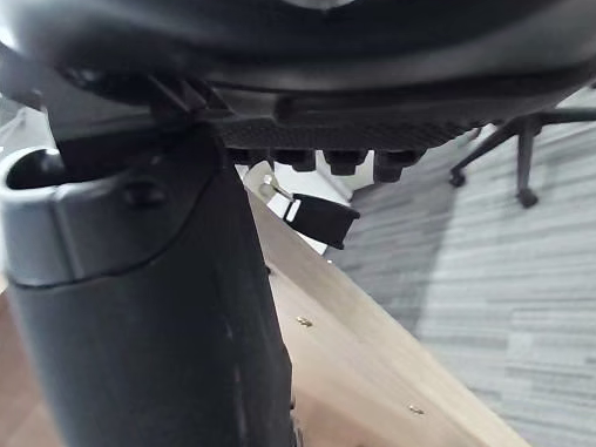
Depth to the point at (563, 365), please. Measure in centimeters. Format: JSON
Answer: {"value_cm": 69.8}
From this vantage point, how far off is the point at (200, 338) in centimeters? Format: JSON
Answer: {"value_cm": 6.4}
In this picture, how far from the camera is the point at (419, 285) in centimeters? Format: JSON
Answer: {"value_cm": 110.2}
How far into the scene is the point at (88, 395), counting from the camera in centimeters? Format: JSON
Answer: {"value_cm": 5.9}
